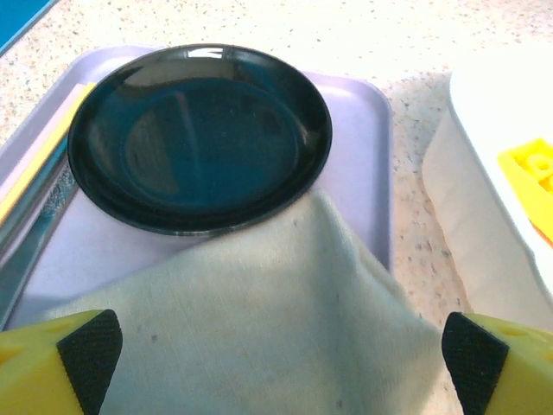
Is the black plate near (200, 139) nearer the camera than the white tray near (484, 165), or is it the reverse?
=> the white tray
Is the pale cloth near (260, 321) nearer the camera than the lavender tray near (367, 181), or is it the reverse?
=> the pale cloth
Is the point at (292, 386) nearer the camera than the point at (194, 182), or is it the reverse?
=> the point at (292, 386)
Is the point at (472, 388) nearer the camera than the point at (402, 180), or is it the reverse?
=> the point at (472, 388)
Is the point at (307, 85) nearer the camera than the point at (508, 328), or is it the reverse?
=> the point at (508, 328)
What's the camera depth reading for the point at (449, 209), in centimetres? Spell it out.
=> seventeen centimetres
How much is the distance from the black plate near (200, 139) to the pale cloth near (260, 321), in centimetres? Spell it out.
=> twelve centimetres
